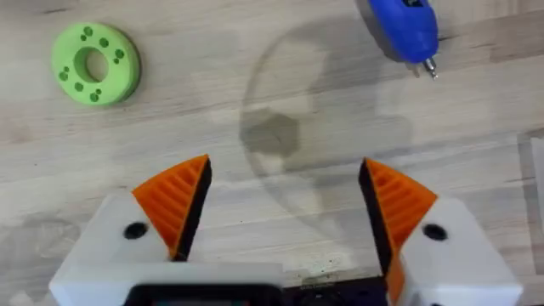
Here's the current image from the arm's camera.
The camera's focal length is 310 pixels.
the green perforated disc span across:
92 millimetres
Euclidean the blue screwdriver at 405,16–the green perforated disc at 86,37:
325 millimetres
